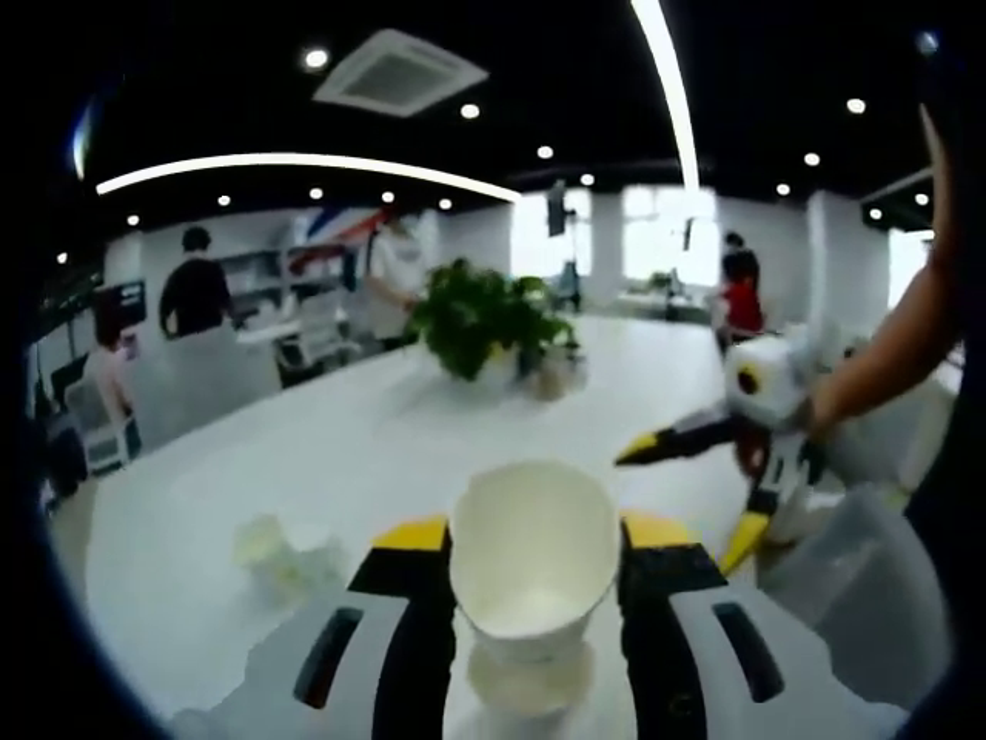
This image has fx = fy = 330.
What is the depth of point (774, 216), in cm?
353.1
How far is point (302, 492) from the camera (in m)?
0.409
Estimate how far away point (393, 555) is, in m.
0.080
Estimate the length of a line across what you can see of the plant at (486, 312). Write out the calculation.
True size ≈ 30.1 cm
Edge pixels: (423, 337), (547, 289)
Size in pixels = √((547 − 423)² + (337 − 289)²) = 133 px
